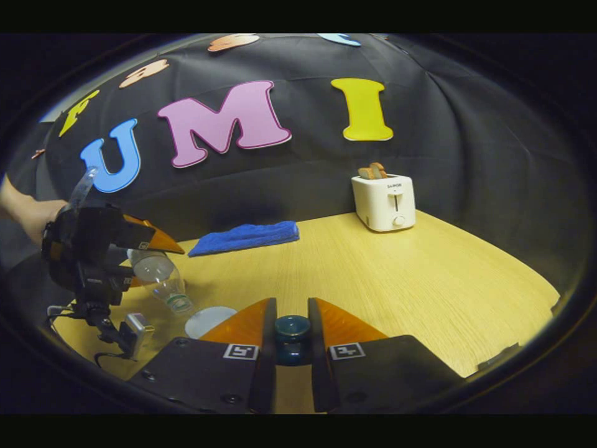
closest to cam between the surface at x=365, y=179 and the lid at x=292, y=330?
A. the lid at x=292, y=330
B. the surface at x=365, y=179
A. the lid at x=292, y=330
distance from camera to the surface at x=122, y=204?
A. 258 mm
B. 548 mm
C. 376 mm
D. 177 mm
B. 548 mm
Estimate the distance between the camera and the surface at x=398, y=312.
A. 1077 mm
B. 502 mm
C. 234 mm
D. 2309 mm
C. 234 mm
